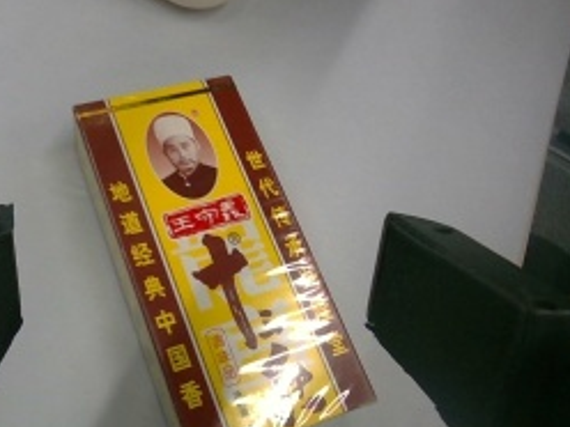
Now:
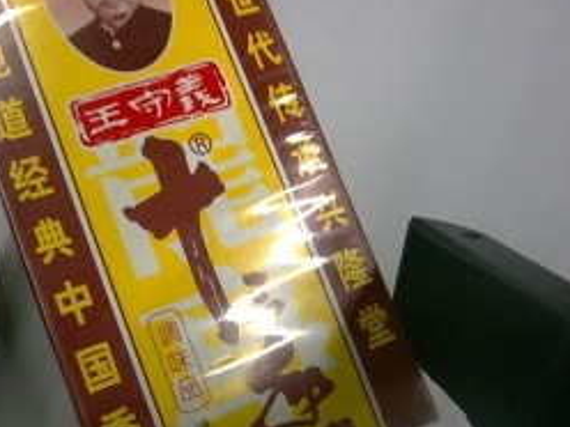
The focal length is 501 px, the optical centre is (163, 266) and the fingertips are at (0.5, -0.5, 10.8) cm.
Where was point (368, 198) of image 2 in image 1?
[336, 274]
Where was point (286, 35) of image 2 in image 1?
[281, 179]
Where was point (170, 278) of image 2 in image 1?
[218, 311]
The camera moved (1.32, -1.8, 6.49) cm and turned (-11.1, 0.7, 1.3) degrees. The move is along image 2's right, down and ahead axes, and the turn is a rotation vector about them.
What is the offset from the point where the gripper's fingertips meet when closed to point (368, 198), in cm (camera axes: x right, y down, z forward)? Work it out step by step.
Match in image 1: (336, 274)
Lens distortion: small
With the camera's turn undone = (336, 274) rotated by (11.1, -0.7, -1.3) degrees = (331, 172)
Disparity in x = 331 − 368 = -37 px
Pixels from centre = 331 − 163 = 168 px
Depth = (focal length × move right − pixels from centre × move ahead) / disparity = (501 × 1.32 − 168 × 6.49) / (-37) = (661.32 − 1090.32) / (-37) = -429 / (-37) = 11.6 cm
Right of the camera = (x − centre x) × depth / focal length = (368 − 163) × 11.6 / 501 = 4.7 cm
Down from the camera = (y − centre y) × depth / focal length = (198 − 266) × 11.6 / 501 = -1.6 cm
From the fingertips = (right, down, depth) − fingertips = (4.7, -1.6, 11.6) − (0.5, -0.5, 10.8) = (4.2, -1.1, 0.8) cm
Is that point where the fingertips would close? maybe
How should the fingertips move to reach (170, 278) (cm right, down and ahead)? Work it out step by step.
Match in image 1: (218, 311)
Lens distortion: small
With the camera's turn undone = (218, 311) rotated by (11.1, -0.7, -1.3) degrees = (212, 212)
Disparity in y = 212 − 278 = -66 px
Pixels from centre = 212 − 266 = -54 px
Depth = (focal length × move down − pixels from centre × move ahead) / disparity = (501 × (-1.8) − (-54) × 6.49) / (-66) = (-901.8 − (-350.46)) / (-66) = -551.34 / (-66) = 8.4 cm
Right of the camera = (x − centre x) × depth / focal length = (170 − 163) × 8.4 / 501 = 0.1 cm
Down from the camera = (y − centre y) × depth / focal length = (278 − 266) × 8.4 / 501 = 0.2 cm
From the fingertips = (right, down, depth) − fingertips = (0.1, 0.2, 8.4) − (0.5, -0.5, 10.8) = (-0.4, 0.7, -2.4) cm
Is that point where the fingertips would close? yes
